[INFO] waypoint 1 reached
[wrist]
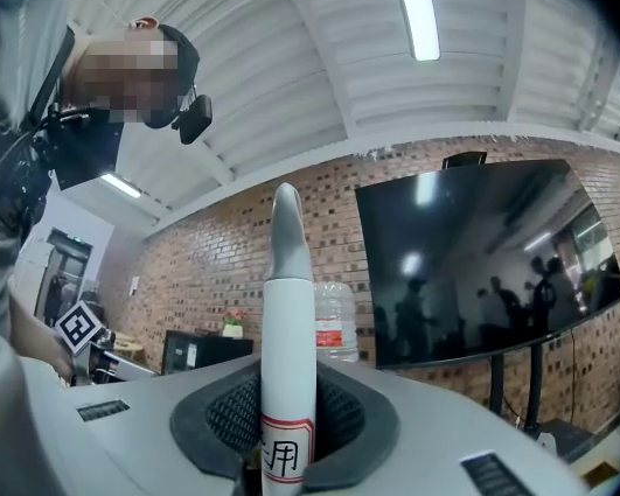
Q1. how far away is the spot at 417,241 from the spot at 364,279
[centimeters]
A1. Estimated: 46 centimetres.

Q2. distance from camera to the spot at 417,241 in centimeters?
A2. Approximately 61 centimetres.

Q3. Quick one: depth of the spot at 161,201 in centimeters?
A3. 247 centimetres, roughly.

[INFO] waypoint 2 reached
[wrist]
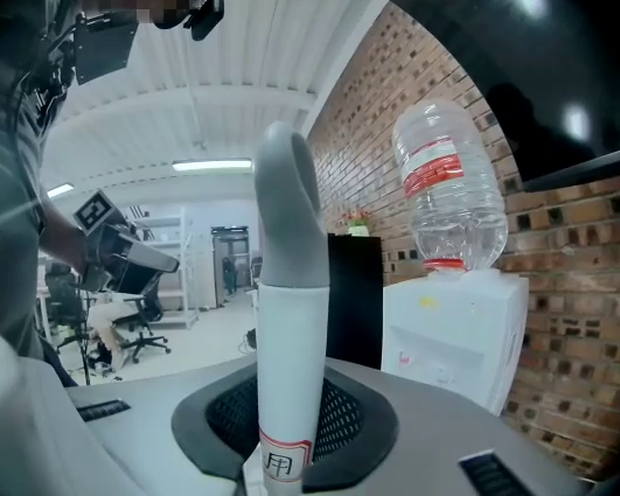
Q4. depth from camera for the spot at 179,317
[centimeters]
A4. Depth: 252 centimetres.

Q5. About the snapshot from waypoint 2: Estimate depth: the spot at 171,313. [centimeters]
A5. It's roughly 301 centimetres from the lens.

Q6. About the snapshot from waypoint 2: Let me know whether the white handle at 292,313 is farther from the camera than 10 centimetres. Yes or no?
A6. no

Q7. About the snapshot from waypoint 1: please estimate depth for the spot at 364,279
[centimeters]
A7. Looks like 102 centimetres.

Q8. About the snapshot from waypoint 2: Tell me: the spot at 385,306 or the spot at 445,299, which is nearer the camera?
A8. Should be the spot at 445,299.

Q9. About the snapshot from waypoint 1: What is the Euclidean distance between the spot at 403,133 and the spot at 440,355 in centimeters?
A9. Close to 175 centimetres.

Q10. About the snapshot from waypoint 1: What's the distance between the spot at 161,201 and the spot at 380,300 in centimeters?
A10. Straight line: 359 centimetres.

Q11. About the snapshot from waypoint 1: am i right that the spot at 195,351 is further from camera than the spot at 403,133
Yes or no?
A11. no

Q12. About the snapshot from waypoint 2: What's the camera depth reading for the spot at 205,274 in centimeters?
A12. 389 centimetres, roughly.

